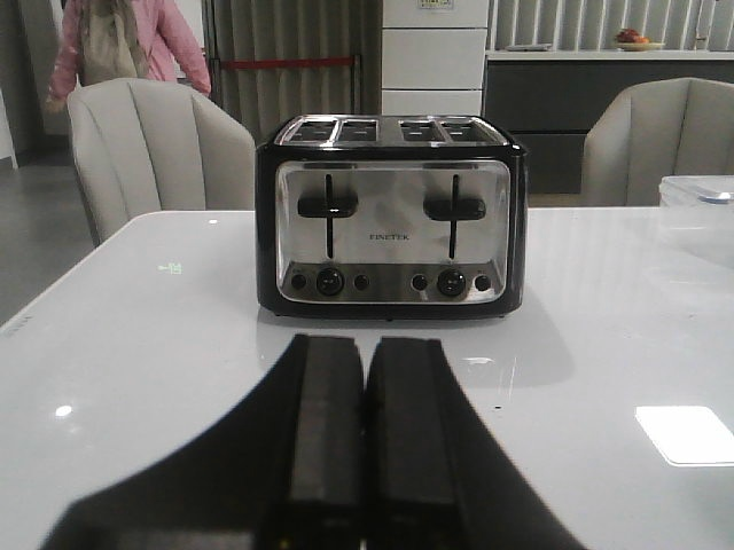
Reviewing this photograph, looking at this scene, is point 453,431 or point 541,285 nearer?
point 453,431

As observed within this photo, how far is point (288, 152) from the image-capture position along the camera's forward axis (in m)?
0.501

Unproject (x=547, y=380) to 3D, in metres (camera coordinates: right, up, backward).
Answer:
(0.148, -0.108, -0.465)

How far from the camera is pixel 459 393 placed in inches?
3.81

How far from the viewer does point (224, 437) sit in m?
0.078

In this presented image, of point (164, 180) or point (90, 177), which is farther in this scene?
point (164, 180)

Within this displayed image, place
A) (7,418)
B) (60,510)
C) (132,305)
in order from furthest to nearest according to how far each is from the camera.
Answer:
(132,305) > (7,418) > (60,510)

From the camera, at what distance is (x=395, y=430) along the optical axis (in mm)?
84

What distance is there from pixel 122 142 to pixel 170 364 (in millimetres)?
1199

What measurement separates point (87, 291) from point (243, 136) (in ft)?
3.602

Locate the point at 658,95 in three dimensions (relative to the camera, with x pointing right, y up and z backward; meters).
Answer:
(0.861, 0.456, -1.679)

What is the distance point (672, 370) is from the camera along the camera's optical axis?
481 millimetres

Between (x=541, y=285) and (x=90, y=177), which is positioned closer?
(x=541, y=285)

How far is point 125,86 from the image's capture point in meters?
1.566

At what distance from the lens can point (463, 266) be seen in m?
0.531

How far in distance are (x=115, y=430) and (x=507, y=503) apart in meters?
0.405

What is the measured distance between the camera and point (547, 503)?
13.60 inches

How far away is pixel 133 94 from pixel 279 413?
167.5 centimetres

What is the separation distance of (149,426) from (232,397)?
0.207ft

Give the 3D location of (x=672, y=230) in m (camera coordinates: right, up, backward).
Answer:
(0.429, 0.026, -0.798)

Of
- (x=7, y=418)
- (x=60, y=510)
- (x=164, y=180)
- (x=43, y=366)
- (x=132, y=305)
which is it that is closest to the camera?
(x=60, y=510)

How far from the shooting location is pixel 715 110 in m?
1.612

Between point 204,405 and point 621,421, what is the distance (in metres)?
0.313
